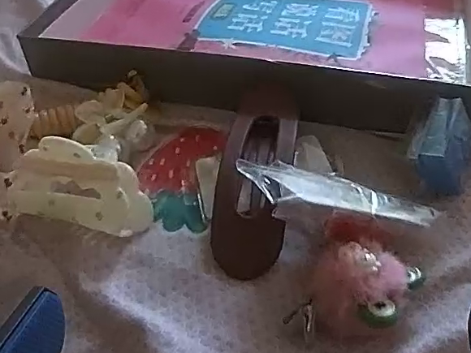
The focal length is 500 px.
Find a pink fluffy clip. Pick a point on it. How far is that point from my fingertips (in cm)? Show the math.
Where the fingertips would meet: at (270, 293), depth ~ 12.9 cm
Pink fluffy clip: at (363, 284), depth ~ 17.1 cm
Forward = object depth - fingertip depth = 17.1 - 12.9 = 4.2 cm
Right of the fingertips ~ 3.3 cm
Down from the fingertips ~ 0.9 cm
Total distance = sqrt(forward**2 + right**2 + down**2) = sqrt(4.2**2 + 3.3**2 + 0.9**2) = 5.4 cm
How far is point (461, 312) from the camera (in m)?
0.177
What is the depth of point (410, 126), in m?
0.257
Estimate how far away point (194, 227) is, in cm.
22.3
